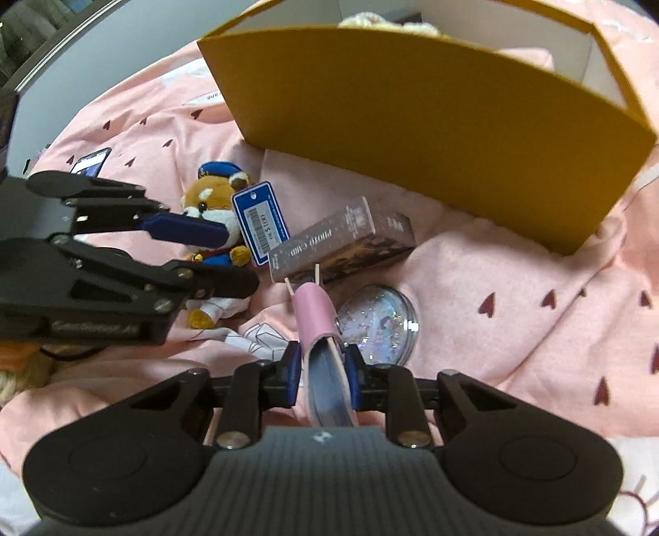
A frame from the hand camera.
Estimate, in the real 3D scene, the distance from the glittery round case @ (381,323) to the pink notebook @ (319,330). About 6.9 centimeters
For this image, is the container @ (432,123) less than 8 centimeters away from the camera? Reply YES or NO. NO
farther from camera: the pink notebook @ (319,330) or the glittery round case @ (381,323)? The glittery round case
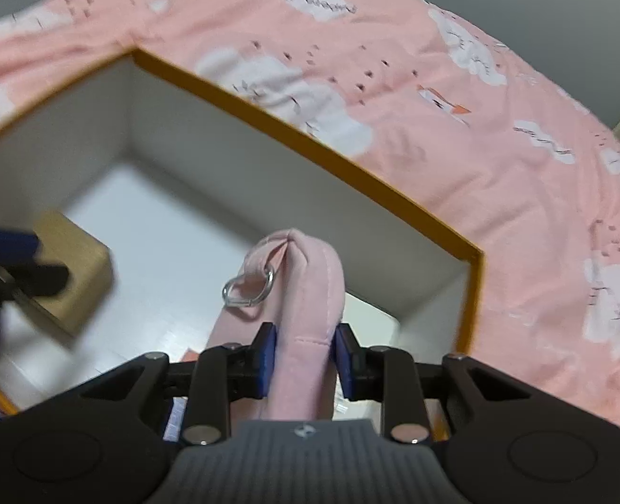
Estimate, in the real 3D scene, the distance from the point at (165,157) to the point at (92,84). About 9.6 centimeters
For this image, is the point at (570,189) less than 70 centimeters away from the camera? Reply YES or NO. YES
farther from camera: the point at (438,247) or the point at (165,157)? The point at (165,157)
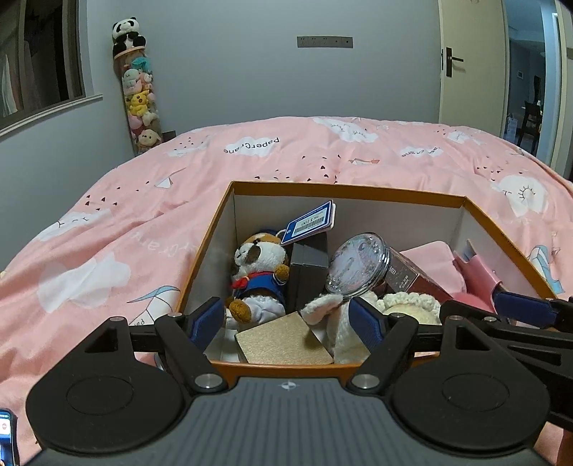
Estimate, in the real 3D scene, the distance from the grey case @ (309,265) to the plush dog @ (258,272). About 5.2 centimeters
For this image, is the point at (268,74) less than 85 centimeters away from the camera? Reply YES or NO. NO
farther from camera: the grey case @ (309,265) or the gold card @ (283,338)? The grey case
